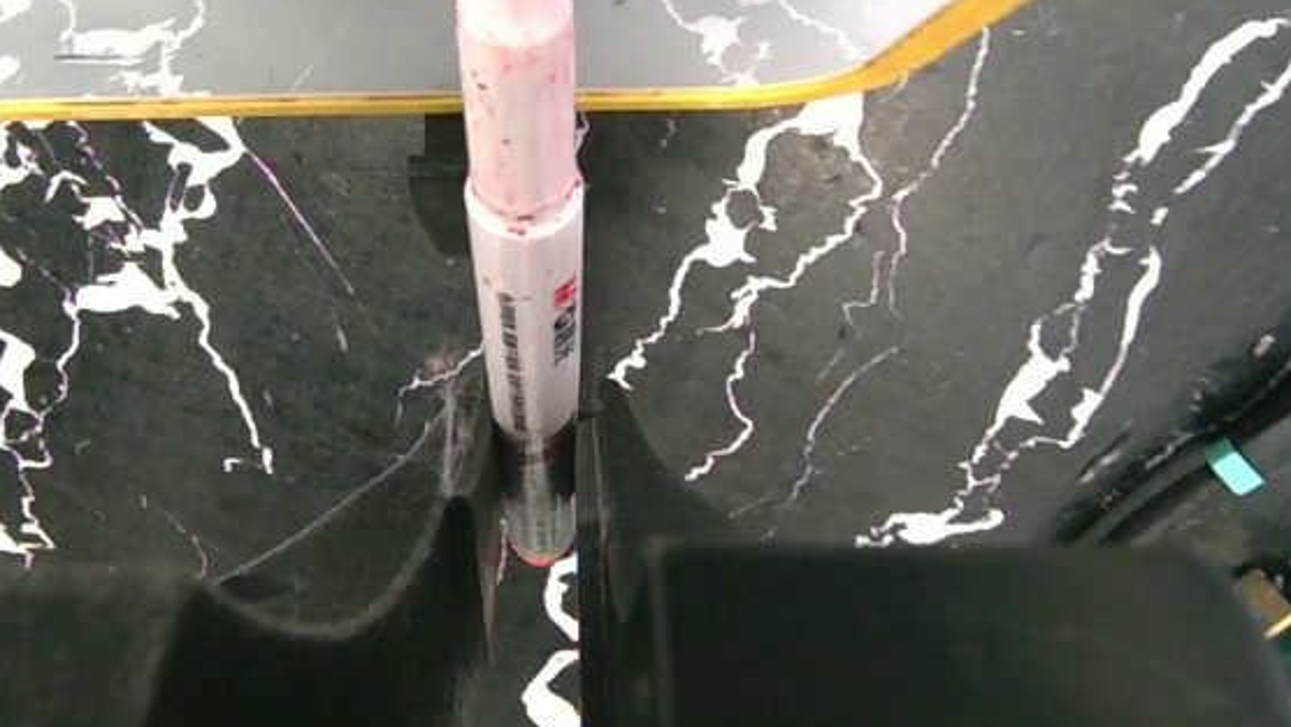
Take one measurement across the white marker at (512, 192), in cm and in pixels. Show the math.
Actual span ≈ 1.0 cm
Edge pixels: (465, 195), (581, 189)
Apparent span = √((581 − 465)² + (195 − 189)²) = 116 px
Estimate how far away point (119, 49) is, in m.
0.108
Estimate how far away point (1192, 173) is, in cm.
16.2
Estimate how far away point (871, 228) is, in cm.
17.1
